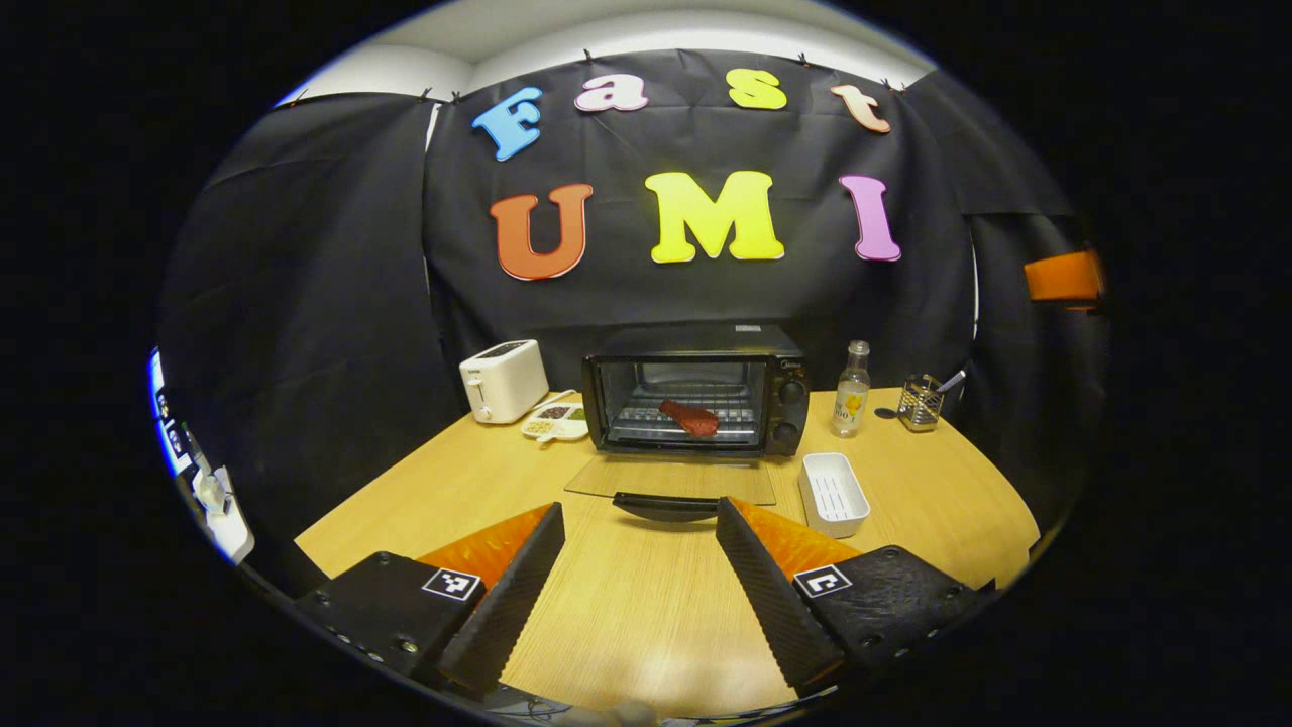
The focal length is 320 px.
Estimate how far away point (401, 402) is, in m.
0.74
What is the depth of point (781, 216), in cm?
66.7
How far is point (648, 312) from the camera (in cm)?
79.1
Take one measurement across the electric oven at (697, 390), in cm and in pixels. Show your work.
Real span ~ 32.8 cm
Edge pixels: (583, 390), (808, 390)
Apparent span = 808 - 583 = 225 px
